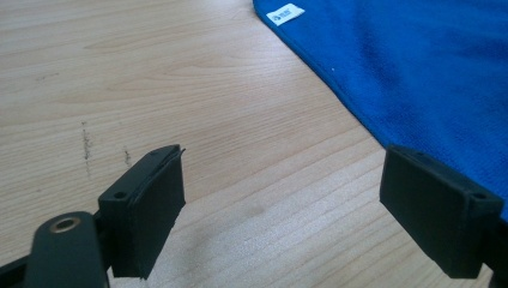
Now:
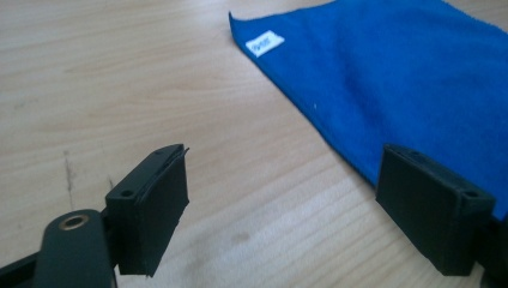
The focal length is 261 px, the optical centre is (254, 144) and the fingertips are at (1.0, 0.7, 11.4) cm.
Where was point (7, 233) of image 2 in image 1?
[27, 195]
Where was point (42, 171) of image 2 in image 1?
[61, 139]
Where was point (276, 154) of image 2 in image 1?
[293, 130]
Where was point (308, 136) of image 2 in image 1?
[328, 114]
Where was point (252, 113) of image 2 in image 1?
[269, 90]
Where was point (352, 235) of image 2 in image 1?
[373, 213]
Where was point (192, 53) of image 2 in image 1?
[210, 32]
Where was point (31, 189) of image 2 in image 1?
[50, 155]
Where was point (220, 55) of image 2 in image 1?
[239, 36]
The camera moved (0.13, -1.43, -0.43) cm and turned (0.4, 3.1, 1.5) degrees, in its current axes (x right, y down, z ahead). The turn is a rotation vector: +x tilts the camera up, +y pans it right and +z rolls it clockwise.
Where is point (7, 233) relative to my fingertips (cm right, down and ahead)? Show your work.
Same point in image 1: (27, 195)
Lens distortion: small
Corrected for the turn = (27, 195) rotated by (-0.4, -3.1, -1.5) degrees = (2, 206)
Parallax in y = 206 - 233 = -27 px
Pixels from centre = 206 - 144 = 62 px
Depth = (focal length * move down - pixels from centre * move ahead) / parallax = (261 * (-1.43) - 62 * (-0.43)) / (-27) = (-373.23 - (-26.66)) / (-27) = -346.57 / (-27) = 12.8 cm
Right of the camera = (x - centre x) * depth / focal length = (7 - 254) * 12.8 / 261 = -12.1 cm
Down from the camera = (y - centre y) * depth / focal length = (233 - 144) * 12.8 / 261 = 4.4 cm
Offset = (right, down, depth) - fingertips = (-12.1, 4.4, 12.8) - (1.0, 0.7, 11.4) = (-13.1, 3.7, 1.4) cm
Would closing now pinch that exact spot? no
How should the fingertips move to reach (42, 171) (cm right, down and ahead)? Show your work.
Same point in image 1: (61, 139)
Lens distortion: small
Corrected for the turn = (61, 139) rotated by (-0.4, -3.1, -1.5) degrees = (38, 146)
Parallax in y = 146 - 171 = -25 px
Pixels from centre = 146 - 144 = 2 px
Depth = (focal length * move down - pixels from centre * move ahead) / parallax = (261 * (-1.43) - 2 * (-0.43)) / (-25) = (-373.23 - (-0.86)) / (-25) = -372.37 / (-25) = 14.9 cm
Right of the camera ~ -12.3 cm
Down from the camera ~ 1.6 cm
Offset = (right, down, depth) - fingertips = (-12.3, 1.6, 14.9) - (1.0, 0.7, 11.4) = (-13.3, 0.9, 3.5) cm
Would closing now pinch that exact spot? no
